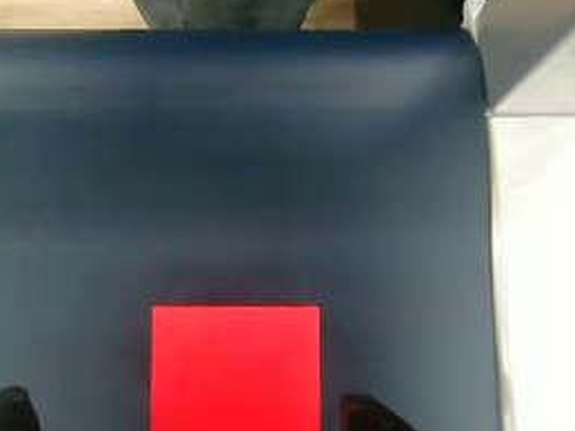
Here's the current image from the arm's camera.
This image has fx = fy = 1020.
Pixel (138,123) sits 8 in from the camera.
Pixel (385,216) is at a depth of 8 in.
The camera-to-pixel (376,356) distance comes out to 8 in.
